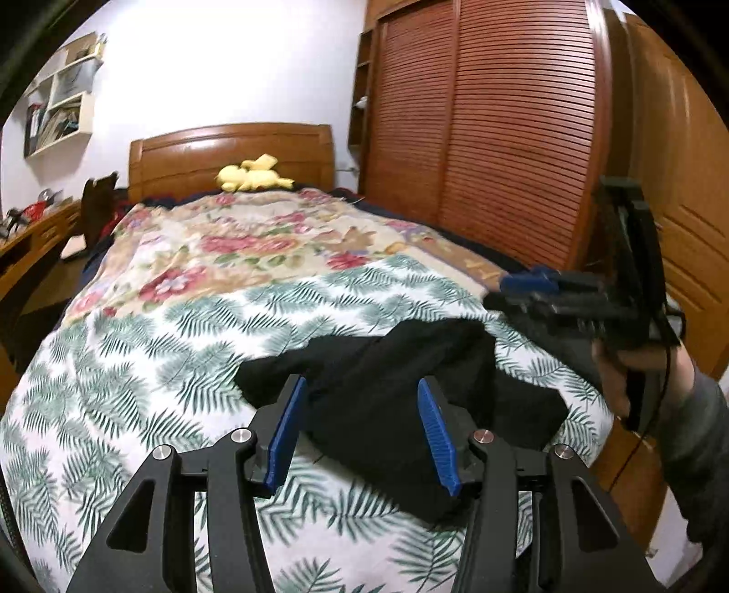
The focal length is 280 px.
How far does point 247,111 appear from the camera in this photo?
1.416 m

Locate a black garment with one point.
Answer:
[392,387]

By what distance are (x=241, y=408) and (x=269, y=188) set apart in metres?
1.617

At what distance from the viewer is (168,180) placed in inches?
56.51

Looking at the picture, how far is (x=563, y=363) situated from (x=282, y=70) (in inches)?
82.64

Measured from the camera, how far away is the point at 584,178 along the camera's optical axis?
0.709m

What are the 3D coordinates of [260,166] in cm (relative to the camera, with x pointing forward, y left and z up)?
(162.0, 69.3, 92.5)

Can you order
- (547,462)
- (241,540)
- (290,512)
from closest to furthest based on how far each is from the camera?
(241,540)
(547,462)
(290,512)

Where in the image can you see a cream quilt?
(254, 236)

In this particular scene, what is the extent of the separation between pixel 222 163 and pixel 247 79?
606 millimetres

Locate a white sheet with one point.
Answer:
[182,346]

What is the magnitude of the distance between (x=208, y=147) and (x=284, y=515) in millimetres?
1980

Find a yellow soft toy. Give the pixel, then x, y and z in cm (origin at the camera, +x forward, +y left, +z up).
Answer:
(253,178), at (157.6, 71.1, 81.8)

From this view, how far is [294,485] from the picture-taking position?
0.857 feet

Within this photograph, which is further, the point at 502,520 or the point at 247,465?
the point at 247,465

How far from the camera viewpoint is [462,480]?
71 millimetres

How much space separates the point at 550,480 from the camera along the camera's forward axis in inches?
2.49

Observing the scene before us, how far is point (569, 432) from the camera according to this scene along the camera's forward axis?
14.20 inches

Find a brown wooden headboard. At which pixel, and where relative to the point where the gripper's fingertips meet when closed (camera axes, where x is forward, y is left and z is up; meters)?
[191,154], offset (1.287, 1.142, 1.036)

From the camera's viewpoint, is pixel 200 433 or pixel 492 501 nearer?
pixel 492 501

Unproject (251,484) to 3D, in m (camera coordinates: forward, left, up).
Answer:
(0.068, 0.033, -0.051)

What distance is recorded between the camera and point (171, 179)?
56.70 inches
